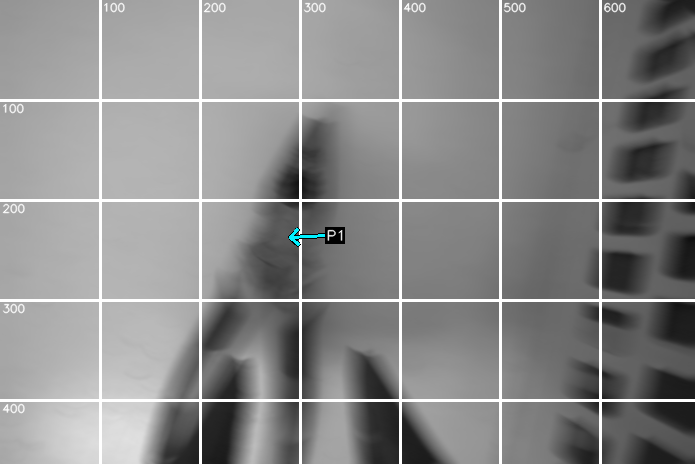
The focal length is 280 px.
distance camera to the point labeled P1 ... 11 centimeters
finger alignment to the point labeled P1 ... left: 1 centimeter, then up: 3 centimeters
